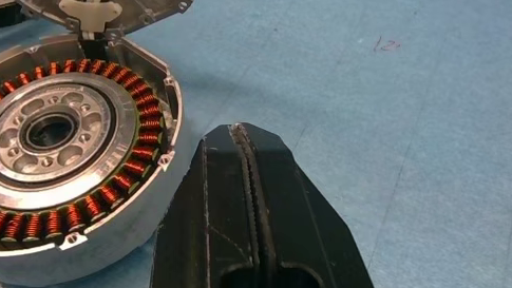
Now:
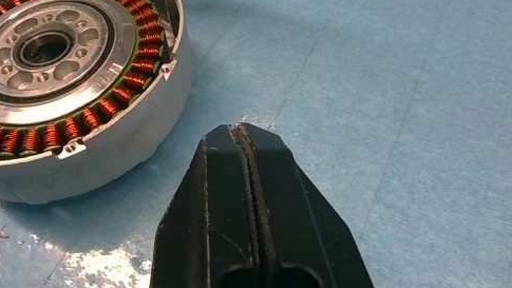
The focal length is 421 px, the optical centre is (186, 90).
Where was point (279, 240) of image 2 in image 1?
on the gripper
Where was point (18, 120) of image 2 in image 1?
[22, 205]
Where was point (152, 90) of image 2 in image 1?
[151, 182]
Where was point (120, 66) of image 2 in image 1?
[121, 153]
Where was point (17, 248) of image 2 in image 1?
out of view
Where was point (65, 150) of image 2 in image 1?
[67, 240]
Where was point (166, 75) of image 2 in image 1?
[164, 166]
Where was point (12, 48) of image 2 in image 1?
[18, 129]
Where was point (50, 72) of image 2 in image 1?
[54, 156]
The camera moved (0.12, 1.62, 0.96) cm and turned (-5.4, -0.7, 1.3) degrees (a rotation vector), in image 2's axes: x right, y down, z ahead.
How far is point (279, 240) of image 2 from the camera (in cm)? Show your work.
In image 1: it moves with the camera, so can't triangulate
Depth by eye ≈ 6.2 cm
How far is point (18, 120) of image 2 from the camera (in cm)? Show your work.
In image 1: (22, 205)
Lens distortion: small
Corrected for the turn = (22, 205) rotated by (5.4, 0.7, -1.3) degrees = (33, 166)
Disparity in y = 166 − 120 = 46 px
Pixels from centre = 166 − 90 = 76 px
Depth = (focal length × move down − pixels from centre × move ahead) ÷ disparity = (421 × 1.62 − 76 × 0.96) ÷ 46 = (682.02 − 72.96) ÷ 46 = 609.06 ÷ 46 = 13.2 cm
